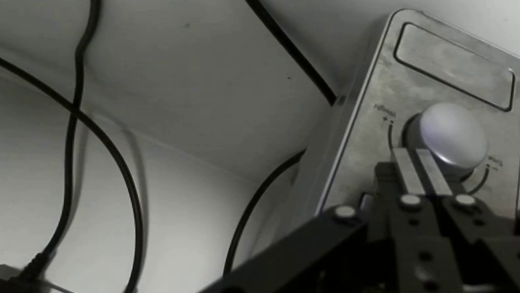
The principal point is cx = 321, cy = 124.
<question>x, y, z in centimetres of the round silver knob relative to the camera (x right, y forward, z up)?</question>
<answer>[5.1, 18.0, -0.4]</answer>
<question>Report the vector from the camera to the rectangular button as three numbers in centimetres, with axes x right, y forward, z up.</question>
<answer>[6.3, 21.6, 2.8]</answer>
